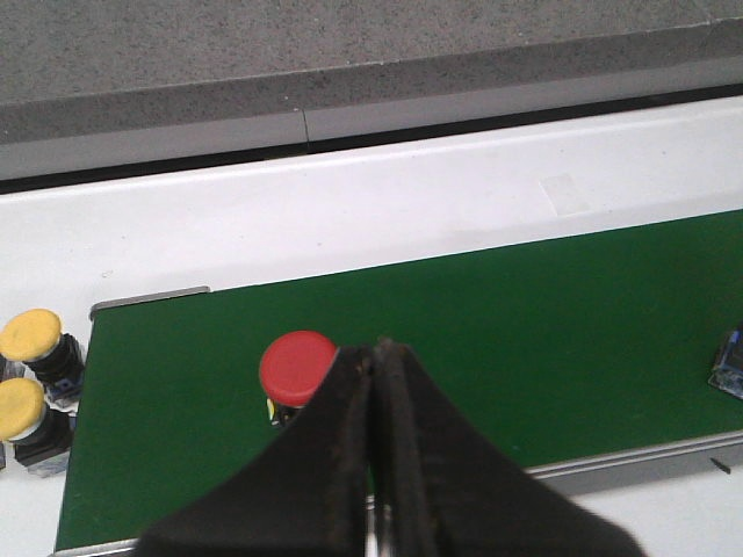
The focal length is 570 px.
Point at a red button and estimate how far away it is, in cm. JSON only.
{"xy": [295, 364], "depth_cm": 28.0}
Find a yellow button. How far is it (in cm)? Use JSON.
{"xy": [29, 335], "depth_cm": 36.3}
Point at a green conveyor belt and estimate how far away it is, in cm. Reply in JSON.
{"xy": [574, 345], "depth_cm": 34.8}
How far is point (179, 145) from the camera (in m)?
0.547
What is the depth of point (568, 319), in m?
0.360
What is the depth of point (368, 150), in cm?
56.8
